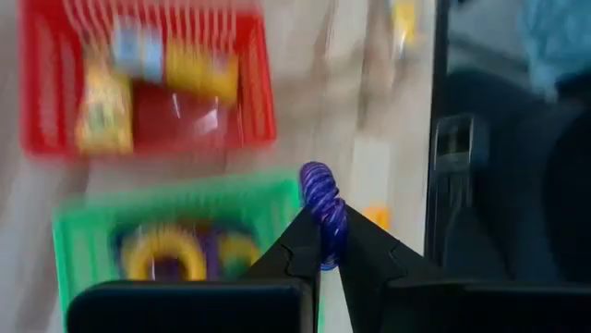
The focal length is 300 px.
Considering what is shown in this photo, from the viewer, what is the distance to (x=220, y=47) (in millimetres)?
258

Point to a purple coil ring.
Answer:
[322,205]

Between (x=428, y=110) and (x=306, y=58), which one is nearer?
(x=306, y=58)

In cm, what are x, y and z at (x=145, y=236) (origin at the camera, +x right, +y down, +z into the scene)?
(-10.0, 4.5, 19.6)

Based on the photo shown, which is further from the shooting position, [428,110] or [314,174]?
[428,110]

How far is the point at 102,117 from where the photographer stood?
0.641 ft

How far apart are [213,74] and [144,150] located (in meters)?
0.087

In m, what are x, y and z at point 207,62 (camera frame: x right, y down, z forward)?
(-0.073, -0.085, 0.240)

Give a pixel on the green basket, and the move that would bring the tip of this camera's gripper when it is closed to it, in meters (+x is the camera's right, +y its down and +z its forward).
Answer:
[185, 241], offset (-0.083, 0.028, 0.084)

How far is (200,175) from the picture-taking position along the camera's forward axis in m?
0.251

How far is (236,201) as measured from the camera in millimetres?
232

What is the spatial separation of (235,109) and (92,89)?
0.107 metres

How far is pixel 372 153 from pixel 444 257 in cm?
13.5

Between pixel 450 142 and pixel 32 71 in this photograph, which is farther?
pixel 450 142

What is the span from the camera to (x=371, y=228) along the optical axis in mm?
83

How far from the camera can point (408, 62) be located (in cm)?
34.3

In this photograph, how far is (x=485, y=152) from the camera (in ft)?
0.949

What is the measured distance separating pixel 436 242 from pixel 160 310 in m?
0.332

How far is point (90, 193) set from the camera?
0.223 metres
